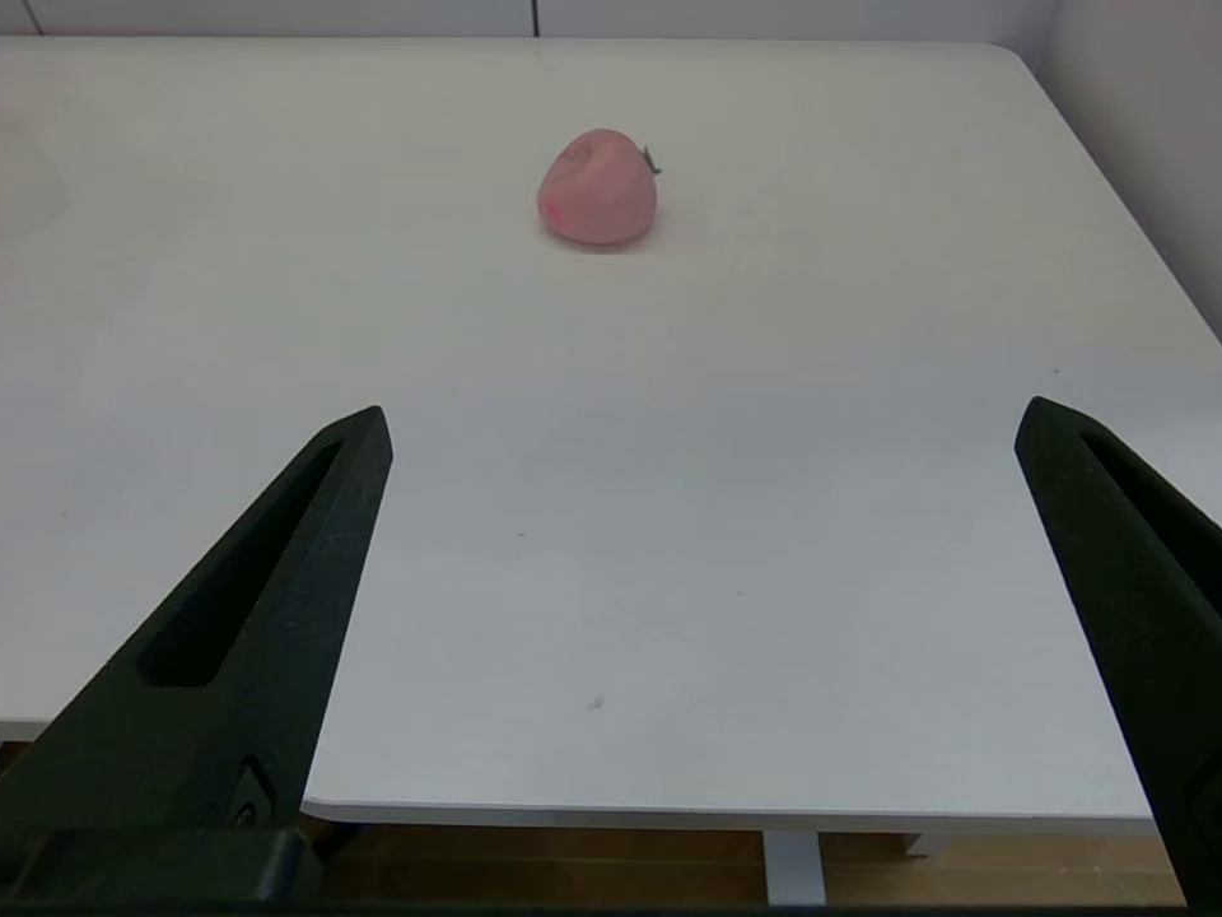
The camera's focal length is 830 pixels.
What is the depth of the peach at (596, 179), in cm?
42.2
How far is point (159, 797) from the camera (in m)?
0.064
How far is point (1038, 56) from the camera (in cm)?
59.2
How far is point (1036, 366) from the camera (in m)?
0.362
